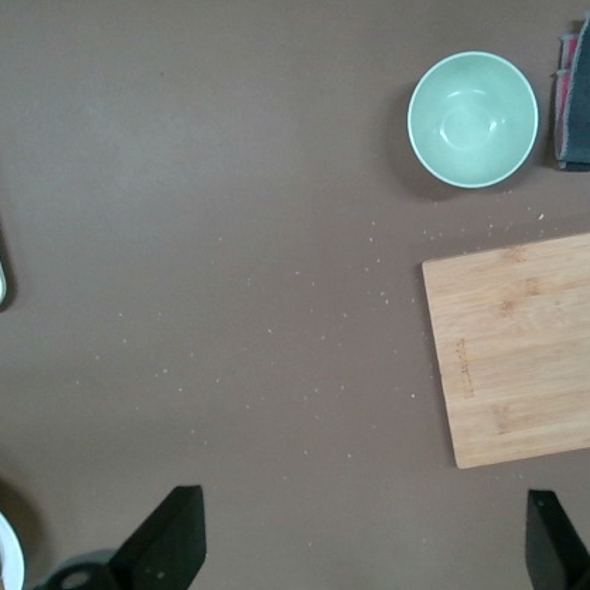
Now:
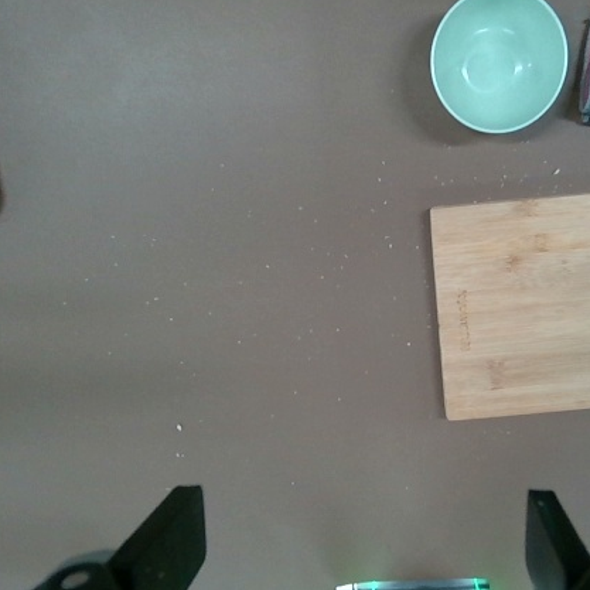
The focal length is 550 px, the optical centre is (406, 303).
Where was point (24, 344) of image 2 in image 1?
[40, 425]
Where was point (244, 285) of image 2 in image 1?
[248, 351]
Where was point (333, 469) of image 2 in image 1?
[349, 526]
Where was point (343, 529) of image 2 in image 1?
[363, 588]
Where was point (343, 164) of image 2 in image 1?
[334, 228]
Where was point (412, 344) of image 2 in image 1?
[416, 395]
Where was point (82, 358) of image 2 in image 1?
[97, 435]
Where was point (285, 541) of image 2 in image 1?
out of view
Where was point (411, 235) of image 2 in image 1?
[405, 290]
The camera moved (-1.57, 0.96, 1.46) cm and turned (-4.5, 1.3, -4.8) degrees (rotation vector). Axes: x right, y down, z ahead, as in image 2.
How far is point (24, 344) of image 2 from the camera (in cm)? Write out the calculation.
Same point in image 1: (40, 425)
Lens distortion: small
Corrected for the turn = (40, 425) rotated by (4.5, -1.3, 4.8) degrees = (19, 350)
Parallax in y = 350 - 344 = 6 px, too small to triangulate
Depth ≈ 59.9 cm
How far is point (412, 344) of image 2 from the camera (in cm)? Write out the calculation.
Same point in image 1: (416, 395)
Lens distortion: small
Corrected for the turn = (416, 395) rotated by (4.5, -1.3, 4.8) degrees = (398, 351)
Parallax in x = 398 - 412 = -14 px
Pixels from centre = 398 - 406 = -8 px
Depth = (focal length × move right - pixels from centre × move ahead) / parallax = (550 × (-1.57) - (-8) × 1.46) / (-14) = (-863.5 - (-11.68)) / (-14) = -851.82 / (-14) = 60.8 cm
